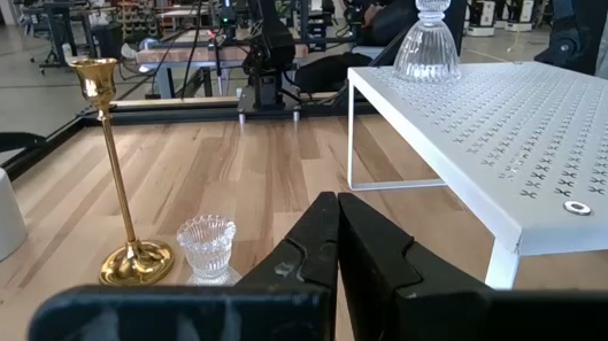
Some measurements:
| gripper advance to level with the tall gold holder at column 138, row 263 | 18.9 centimetres |
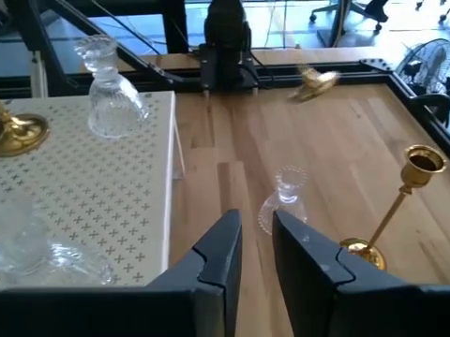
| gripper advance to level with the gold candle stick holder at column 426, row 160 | 15.4 centimetres |
